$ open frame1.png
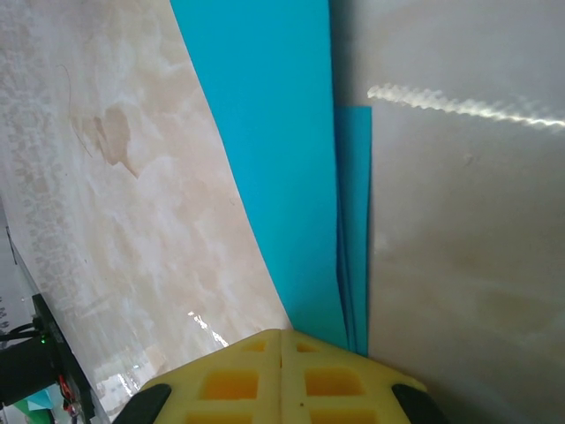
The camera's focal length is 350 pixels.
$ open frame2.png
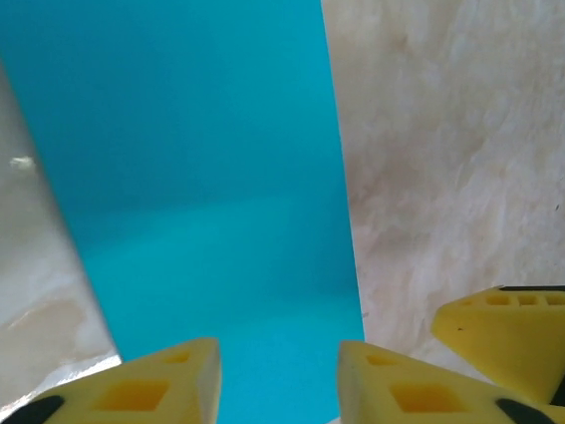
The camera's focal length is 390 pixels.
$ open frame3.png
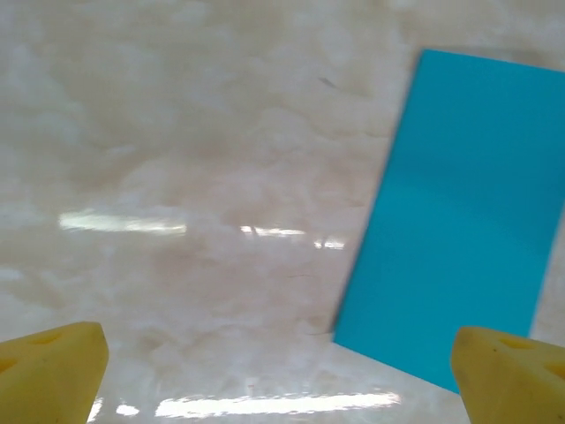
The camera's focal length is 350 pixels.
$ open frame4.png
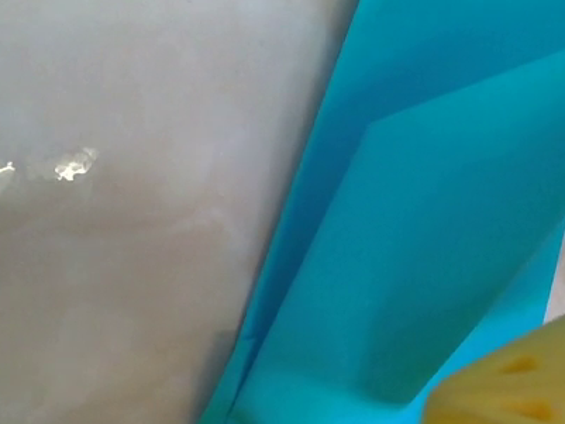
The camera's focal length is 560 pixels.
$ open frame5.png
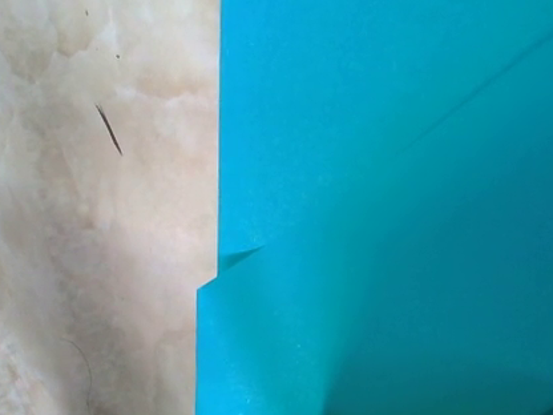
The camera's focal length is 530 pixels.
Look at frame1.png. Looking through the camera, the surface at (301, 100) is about 2.7 in away.
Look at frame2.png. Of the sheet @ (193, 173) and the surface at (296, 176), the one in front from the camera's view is the sheet @ (193, 173).
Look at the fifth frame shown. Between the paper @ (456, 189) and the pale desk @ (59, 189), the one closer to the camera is the paper.
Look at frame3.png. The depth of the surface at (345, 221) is 8.4 in.
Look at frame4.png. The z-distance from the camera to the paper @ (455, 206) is 4.3 in.
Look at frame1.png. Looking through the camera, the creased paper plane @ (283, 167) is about 3.0 in away.
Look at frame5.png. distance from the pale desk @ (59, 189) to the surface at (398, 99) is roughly 4.6 in
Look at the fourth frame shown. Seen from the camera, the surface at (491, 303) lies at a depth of 4.9 in.
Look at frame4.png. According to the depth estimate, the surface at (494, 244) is 4.6 in from the camera.
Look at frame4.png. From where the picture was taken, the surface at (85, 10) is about 2.7 in away.
